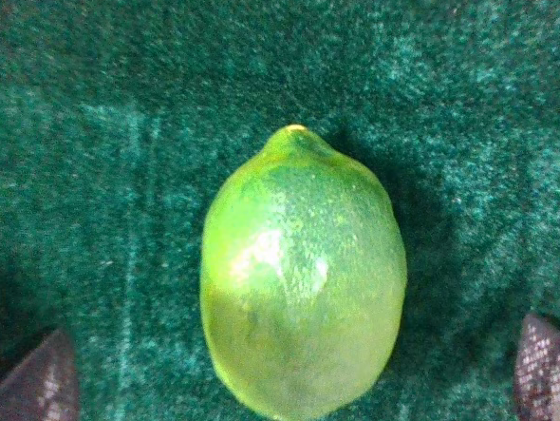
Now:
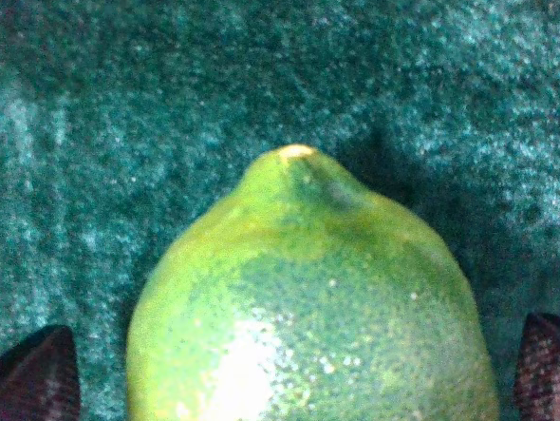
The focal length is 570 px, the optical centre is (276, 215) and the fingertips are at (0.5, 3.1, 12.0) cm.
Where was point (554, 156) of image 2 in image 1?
[448, 143]
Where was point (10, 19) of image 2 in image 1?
[133, 66]
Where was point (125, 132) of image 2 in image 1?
[194, 131]
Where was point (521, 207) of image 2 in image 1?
[431, 176]
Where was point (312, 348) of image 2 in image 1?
[304, 205]
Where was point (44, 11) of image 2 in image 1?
[152, 62]
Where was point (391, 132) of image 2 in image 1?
[351, 130]
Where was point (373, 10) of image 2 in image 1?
[338, 61]
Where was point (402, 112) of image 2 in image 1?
[357, 118]
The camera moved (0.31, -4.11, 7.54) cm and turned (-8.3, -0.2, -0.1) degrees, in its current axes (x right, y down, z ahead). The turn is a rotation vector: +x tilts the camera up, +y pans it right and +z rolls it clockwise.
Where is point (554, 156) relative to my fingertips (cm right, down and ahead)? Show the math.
In image 1: (448, 143)
Lens distortion: small
Without the rotation = (448, 143) rotated by (8.3, 0.2, 0.1) degrees = (455, 57)
Parallax in x = 455 - 554 = -99 px
Pixels from centre = 455 - 276 = 179 px
Depth = (focal length × move right - pixels from centre × move ahead) / parallax = (570 × 0.31 - 179 × 7.54) / (-99) = (176.7 - 1349.66) / (-99) = -1172.96 / (-99) = 11.8 cm
Right of the camera = (x - centre x) × depth / focal length = (554 - 276) × 11.8 / 570 = 5.8 cm
Down from the camera = (y - centre y) × depth / focal length = (156 - 215) × 11.8 / 570 = -1.2 cm
From the fingertips = (right, down, depth) - fingertips = (5.8, -1.2, 11.8) - (0.5, 3.1, 12.0) = (5.3, -4.3, -0.2) cm
Would the fingertips close on that exact spot? no
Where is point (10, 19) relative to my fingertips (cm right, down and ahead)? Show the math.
In image 1: (133, 66)
Lens distortion: small
Without the rotation = (133, 66) rotated by (8.3, 0.2, 0.1) degrees = (128, -26)
Parallax in x = 128 - 10 = 118 px
Pixels from centre = 128 - 276 = -148 px
Depth = (focal length × move right - pixels from centre × move ahead) / parallax = (570 × 0.31 - (-148) × 7.54) / 118 = (176.7 - (-1115.92)) / 118 = 1292.62 / 118 = 11.0 cm
Right of the camera = (x - centre x) × depth / focal length = (10 - 276) × 11.0 / 570 = -5.1 cm
Down from the camera = (y - centre y) × depth / focal length = (19 - 215) × 11.0 / 570 = -3.8 cm
From the fingertips = (right, down, depth) - fingertips = (-5.1, -3.8, 11.0) - (0.5, 3.1, 12.0) = (-5.6, -6.9, -1.0) cm
Would the fingertips close on that exact spot? no
